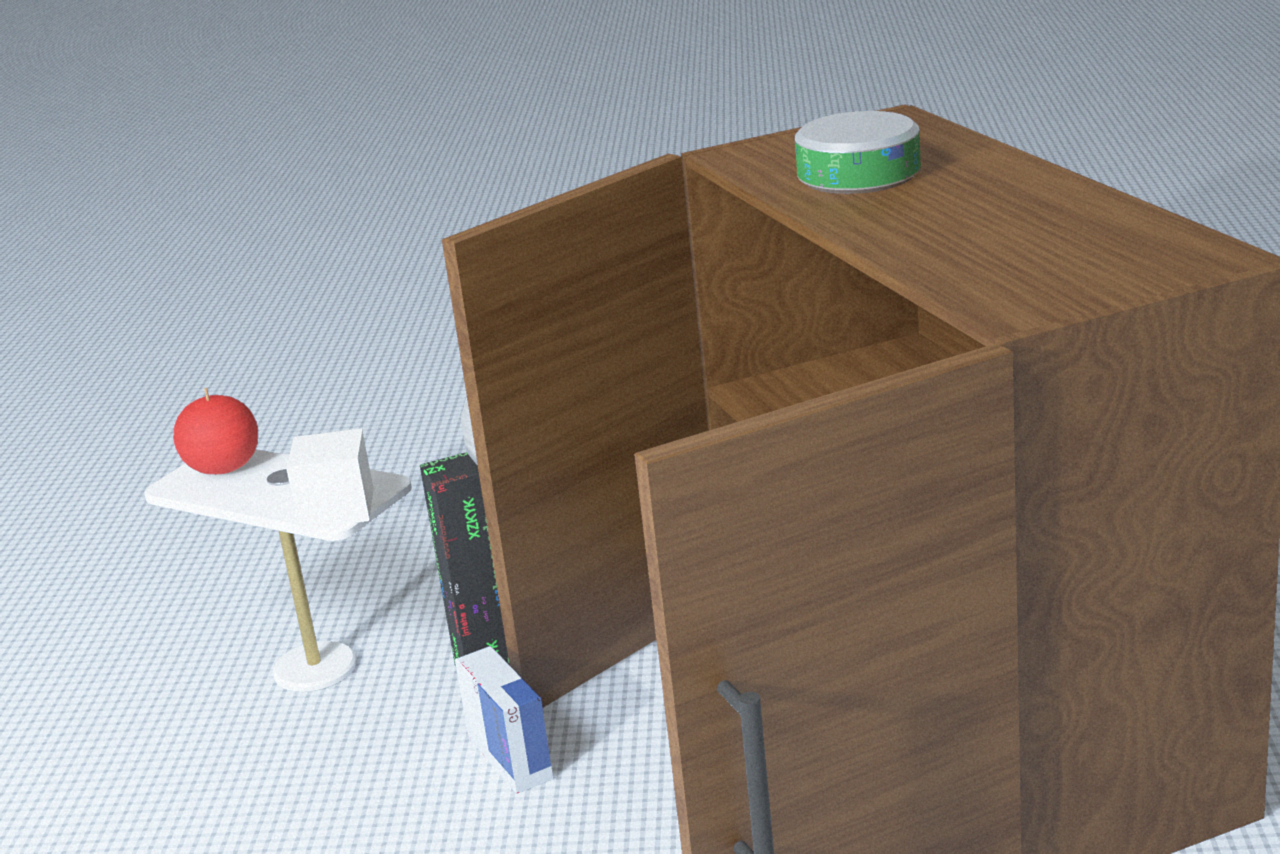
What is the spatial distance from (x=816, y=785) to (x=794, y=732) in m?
0.041

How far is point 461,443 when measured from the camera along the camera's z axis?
71.84 inches

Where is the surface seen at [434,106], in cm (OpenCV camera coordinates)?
(-35.6, -55.6, 308.5)

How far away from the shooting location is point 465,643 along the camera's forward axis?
1388mm

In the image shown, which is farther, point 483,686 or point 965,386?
point 483,686

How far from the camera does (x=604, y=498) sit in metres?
1.358

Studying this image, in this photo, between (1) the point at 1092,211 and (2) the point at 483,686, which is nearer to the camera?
(1) the point at 1092,211

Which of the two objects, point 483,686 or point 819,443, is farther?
point 483,686

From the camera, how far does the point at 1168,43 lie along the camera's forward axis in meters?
2.953

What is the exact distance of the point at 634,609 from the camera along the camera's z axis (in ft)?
4.634

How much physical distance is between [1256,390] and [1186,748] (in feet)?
0.787

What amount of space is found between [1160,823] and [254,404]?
1.167m

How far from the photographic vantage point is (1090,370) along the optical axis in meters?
0.977

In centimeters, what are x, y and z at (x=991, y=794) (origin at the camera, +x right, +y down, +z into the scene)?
(20.8, 21.7, 105.1)

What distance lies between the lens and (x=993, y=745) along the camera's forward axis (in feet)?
3.403

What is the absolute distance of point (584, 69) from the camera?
10.542ft

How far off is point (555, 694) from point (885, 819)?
410 millimetres

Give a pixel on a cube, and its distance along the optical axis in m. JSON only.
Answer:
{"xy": [330, 478], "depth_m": 1.297}
